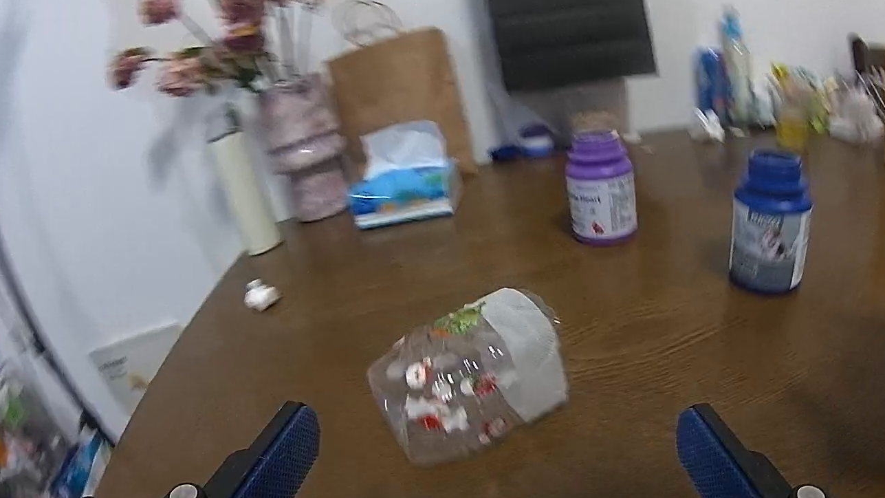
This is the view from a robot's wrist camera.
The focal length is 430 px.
Input: In the picture, if the blue jar at pixel (772, 206) slid a little to the left, would the sideways gap between the blue jar at pixel (772, 206) and the purple jar at pixel (600, 168) widen?
Output: No.
Input: Which side border of the image, right or left, has less space between it and the purple jar at pixel (600, 168)?
Output: Right.
